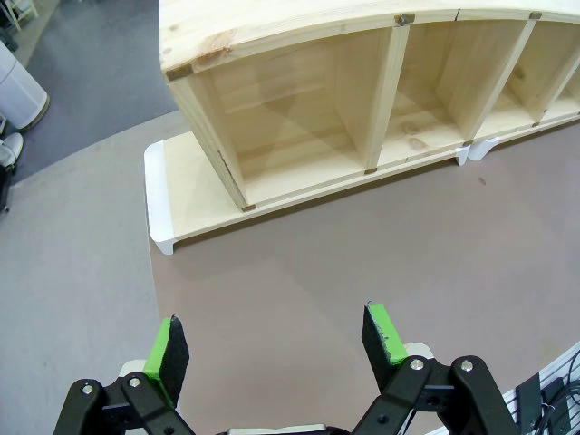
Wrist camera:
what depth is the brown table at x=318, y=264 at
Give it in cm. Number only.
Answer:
50.3
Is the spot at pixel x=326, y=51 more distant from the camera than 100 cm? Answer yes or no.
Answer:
no
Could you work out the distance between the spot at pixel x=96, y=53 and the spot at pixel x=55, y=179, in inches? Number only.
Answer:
44.6
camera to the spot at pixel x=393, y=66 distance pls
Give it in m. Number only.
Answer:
0.299
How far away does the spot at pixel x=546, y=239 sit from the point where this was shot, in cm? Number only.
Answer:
47.3
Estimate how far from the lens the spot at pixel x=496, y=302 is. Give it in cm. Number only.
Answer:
45.0
